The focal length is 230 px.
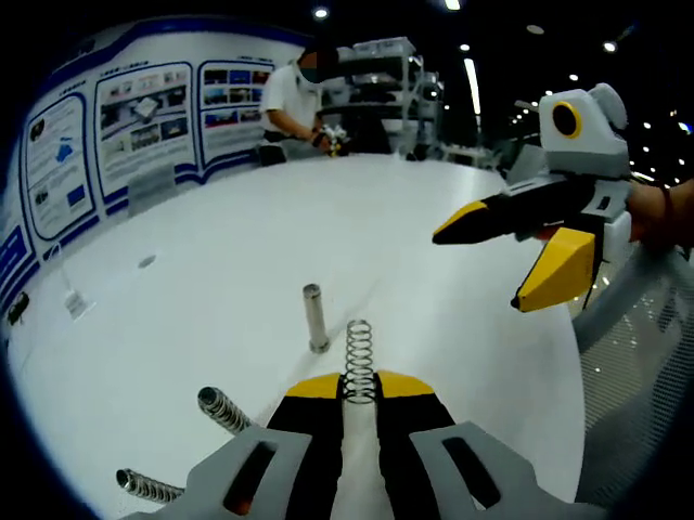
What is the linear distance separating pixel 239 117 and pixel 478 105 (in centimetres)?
491.2

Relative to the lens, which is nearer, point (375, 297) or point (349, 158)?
point (375, 297)

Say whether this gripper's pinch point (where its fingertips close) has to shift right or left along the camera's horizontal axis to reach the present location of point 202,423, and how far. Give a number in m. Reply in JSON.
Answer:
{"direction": "left", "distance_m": 0.108}

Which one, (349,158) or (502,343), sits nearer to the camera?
(502,343)

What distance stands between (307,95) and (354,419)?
1579mm

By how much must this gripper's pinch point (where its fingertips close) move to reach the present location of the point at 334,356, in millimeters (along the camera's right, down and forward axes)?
(-17, 12, 52)

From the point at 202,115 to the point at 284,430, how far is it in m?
2.40

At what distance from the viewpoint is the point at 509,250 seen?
12.32 inches

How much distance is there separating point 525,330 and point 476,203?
0.463 feet

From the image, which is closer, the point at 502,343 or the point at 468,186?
the point at 502,343

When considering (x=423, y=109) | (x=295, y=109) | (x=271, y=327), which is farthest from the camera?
(x=423, y=109)

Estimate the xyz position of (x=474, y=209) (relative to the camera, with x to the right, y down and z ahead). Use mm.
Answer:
(84, -38, 139)

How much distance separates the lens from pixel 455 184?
0.72 meters

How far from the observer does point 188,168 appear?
1.56 metres

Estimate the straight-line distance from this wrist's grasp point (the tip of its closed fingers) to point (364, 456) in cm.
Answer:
5.6

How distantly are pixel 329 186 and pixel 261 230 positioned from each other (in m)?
0.31

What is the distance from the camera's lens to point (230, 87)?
150.7cm

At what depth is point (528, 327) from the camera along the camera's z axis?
0.18 meters

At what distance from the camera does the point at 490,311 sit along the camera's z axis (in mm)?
203

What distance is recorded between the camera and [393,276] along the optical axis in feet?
0.84

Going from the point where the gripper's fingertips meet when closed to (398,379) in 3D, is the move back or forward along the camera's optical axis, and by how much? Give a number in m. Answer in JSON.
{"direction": "back", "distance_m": 0.024}

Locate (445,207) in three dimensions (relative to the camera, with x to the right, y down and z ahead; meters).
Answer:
(0.209, -0.132, 0.479)

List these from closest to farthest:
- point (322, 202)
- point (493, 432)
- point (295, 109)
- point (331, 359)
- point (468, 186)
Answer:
point (493, 432), point (331, 359), point (322, 202), point (468, 186), point (295, 109)

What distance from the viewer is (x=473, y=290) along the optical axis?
232 mm

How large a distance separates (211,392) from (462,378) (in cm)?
16.3

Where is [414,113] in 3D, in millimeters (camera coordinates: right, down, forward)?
(857, -2105, 2588)

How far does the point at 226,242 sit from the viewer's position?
0.33 meters
